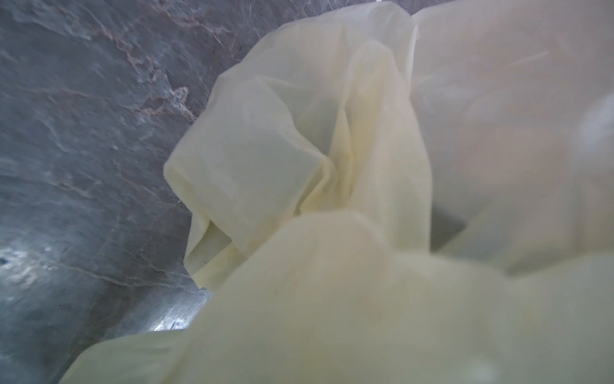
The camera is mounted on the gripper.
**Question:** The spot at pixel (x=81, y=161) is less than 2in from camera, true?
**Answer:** No

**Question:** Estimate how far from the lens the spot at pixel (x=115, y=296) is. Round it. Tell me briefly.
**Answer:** It's 3in away.

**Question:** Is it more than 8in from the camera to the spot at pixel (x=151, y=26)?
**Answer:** No

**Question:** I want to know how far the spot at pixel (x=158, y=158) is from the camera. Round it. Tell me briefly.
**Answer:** Depth: 3in.

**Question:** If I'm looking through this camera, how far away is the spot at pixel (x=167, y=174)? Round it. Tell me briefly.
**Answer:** Somewhere near 4in.

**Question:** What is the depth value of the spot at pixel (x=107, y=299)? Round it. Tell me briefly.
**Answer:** Its depth is about 3in.

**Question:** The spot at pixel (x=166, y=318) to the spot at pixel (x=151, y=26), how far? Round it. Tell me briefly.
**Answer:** approx 4in

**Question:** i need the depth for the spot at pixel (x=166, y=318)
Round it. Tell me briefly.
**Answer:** Somewhere near 4in.

